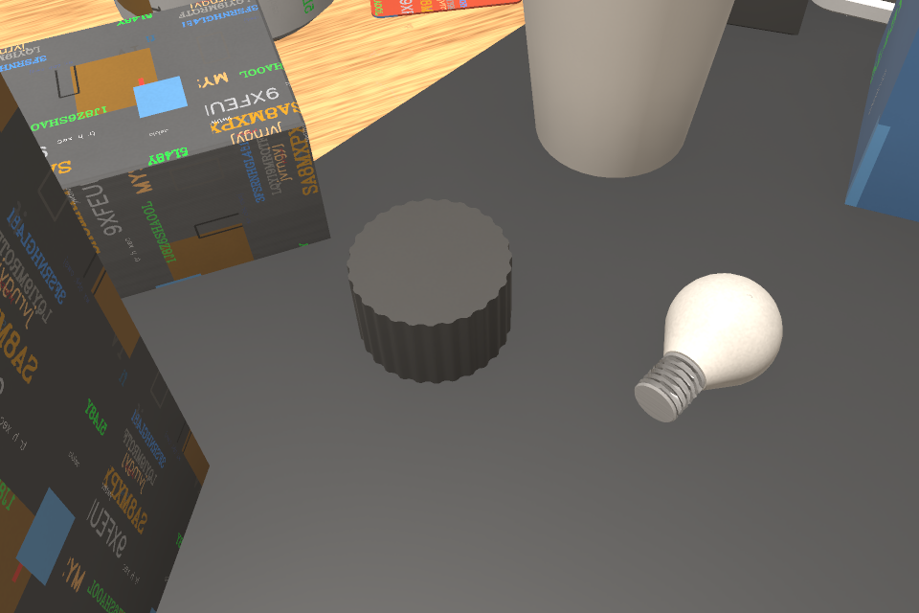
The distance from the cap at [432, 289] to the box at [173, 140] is 73mm.
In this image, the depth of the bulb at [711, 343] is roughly 215mm.
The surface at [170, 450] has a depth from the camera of 202mm.
